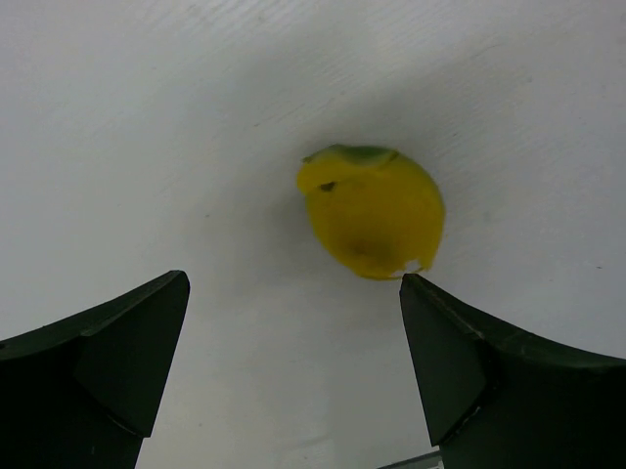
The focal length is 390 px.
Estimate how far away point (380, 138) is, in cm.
21.1
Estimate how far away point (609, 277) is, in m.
0.245
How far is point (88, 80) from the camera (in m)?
0.206
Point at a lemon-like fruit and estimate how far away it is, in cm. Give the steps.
Pixel: (374, 214)
Edge pixels: (313, 230), (437, 187)
Span in pixels = √((437 - 313)² + (230 - 187)²) = 131 px
True span ≈ 6.4 cm
Depth = focal length · true span / span in pixels = 390 · 6.4 / 131 = 19.1 cm
